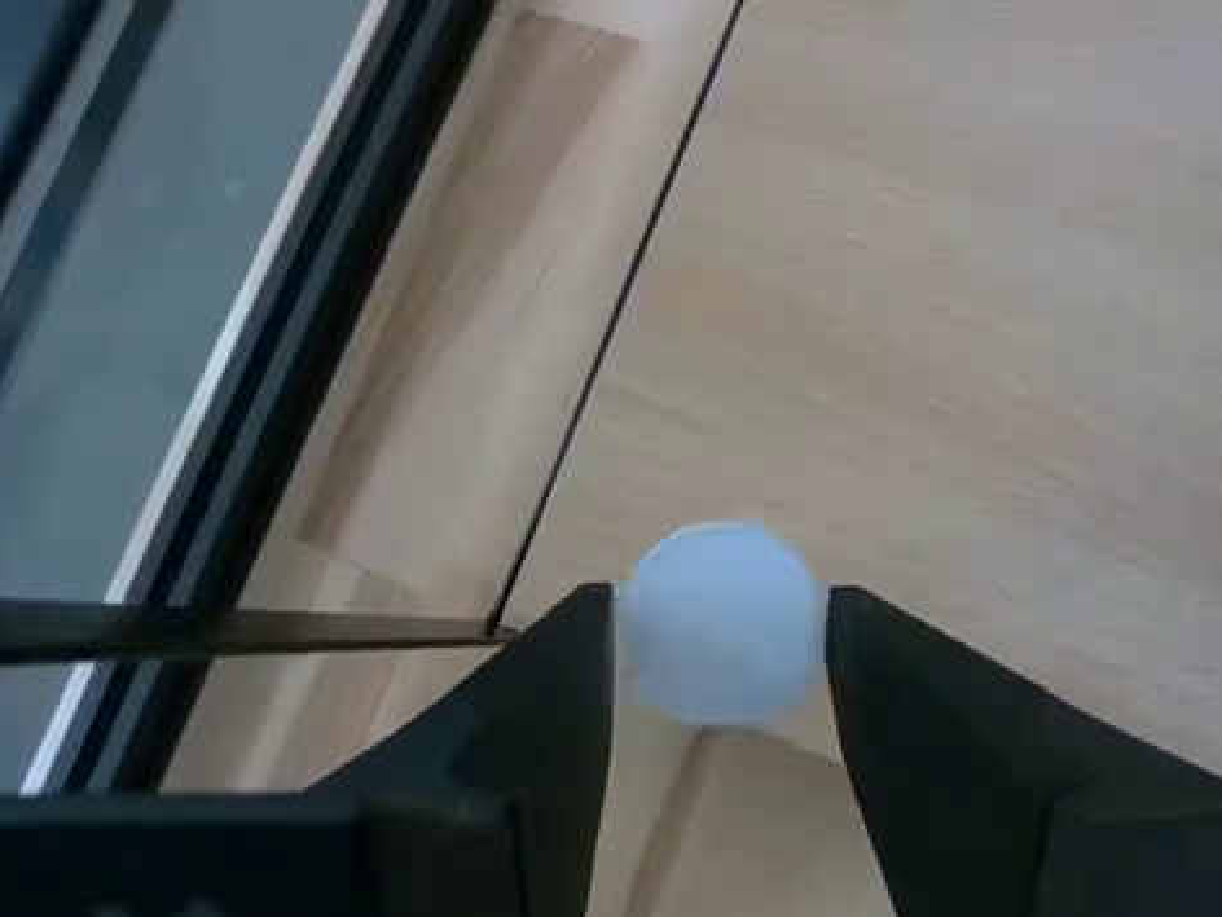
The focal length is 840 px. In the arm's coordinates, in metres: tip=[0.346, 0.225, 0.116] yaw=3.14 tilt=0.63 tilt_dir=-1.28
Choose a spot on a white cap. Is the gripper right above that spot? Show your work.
White cap: at (718, 622)
Where the gripper would land: (724, 620)
Gap right in the image: about 0.000 m
Gap up in the image: about -0.001 m
Image right, in the arm's axes = (cos(yaw), sin(yaw)) = (cos(3.14), sin(3.14)) = (-1.000, 0.002)
Image up, in the arm's axes = (-sin(yaw), cos(yaw)) = (-0.002, -1.000)
Move = gap right * image right + gap up * image up = 0.000 * (-1.000, 0.002) + (-0.001) * (-0.002, -1.000) = (0.000, 0.001) m
Target = tip + move = (0.346, 0.225) + (0.000, 0.001) = (0.346, 0.226) m
Length of the move = sqrt(0.000^2 + 0.001^2) = 0.001 m
Lined up (within 0.02 m)? 0.001 < 0.02, so yes
